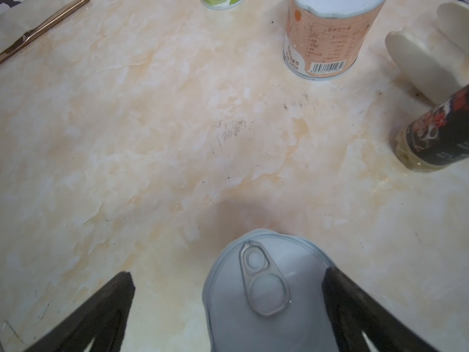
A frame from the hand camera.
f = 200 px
Q: Work out how far left or right the pull-tab tin near [261, 292] is from the claw.
A: Right 0.7 inches.
Q: In the gripper's frame of reference, is the pull-tab tin near [261, 292] up or down from the jaws' axis, and how much?
A: Down 0.3 inches.
